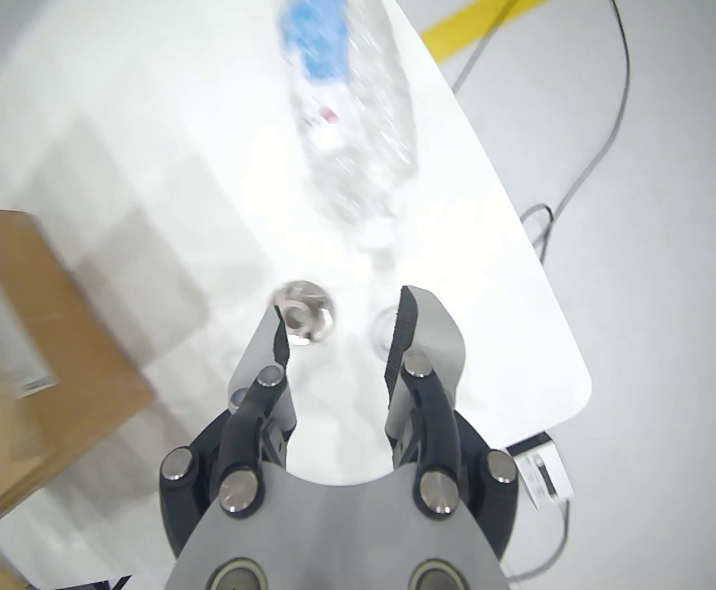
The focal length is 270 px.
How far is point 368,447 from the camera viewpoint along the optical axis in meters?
0.269

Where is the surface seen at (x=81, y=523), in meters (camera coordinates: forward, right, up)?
(0.351, -0.367, -0.303)

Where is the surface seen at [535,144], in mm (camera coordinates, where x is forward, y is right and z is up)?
(682, 498, 420)

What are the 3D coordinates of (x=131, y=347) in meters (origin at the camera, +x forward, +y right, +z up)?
(0.276, -0.220, -0.046)

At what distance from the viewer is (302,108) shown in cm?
16.3

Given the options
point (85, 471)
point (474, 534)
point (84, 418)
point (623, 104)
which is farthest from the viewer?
point (623, 104)

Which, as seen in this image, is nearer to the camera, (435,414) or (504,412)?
(435,414)

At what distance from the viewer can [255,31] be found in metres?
0.201

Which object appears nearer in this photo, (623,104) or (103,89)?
(103,89)

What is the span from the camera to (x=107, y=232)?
0.252 meters

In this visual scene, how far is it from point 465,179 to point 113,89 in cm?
31.6

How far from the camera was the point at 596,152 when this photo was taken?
66.5cm

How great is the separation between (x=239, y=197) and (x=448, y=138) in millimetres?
178

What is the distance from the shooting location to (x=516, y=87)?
66.4 centimetres

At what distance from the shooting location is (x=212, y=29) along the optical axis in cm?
20.4

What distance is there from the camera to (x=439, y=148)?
0.206m

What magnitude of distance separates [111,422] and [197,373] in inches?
3.10

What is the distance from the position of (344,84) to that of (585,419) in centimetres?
114.1

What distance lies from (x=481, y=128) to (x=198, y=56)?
2.400 ft

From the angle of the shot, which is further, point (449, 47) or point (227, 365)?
point (449, 47)

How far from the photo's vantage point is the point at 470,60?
2.189 feet

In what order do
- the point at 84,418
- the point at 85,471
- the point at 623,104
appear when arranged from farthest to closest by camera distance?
the point at 623,104
the point at 85,471
the point at 84,418

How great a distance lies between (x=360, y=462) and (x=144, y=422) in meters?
0.237
